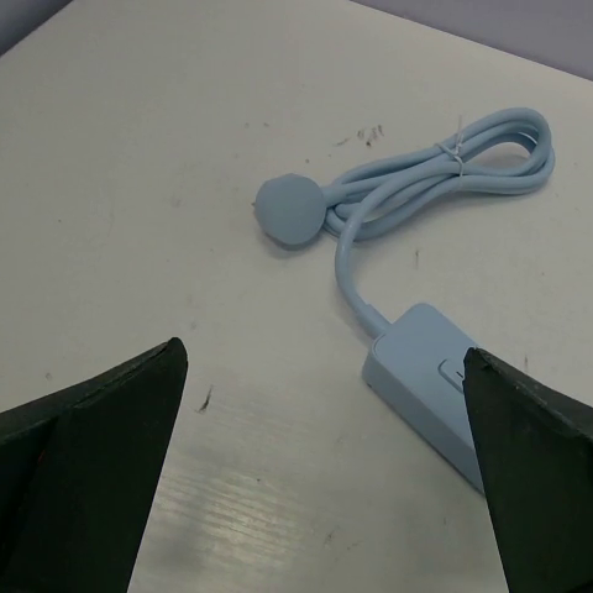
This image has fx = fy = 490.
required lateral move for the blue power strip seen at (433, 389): Right
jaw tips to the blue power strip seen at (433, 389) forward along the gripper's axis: 24 mm
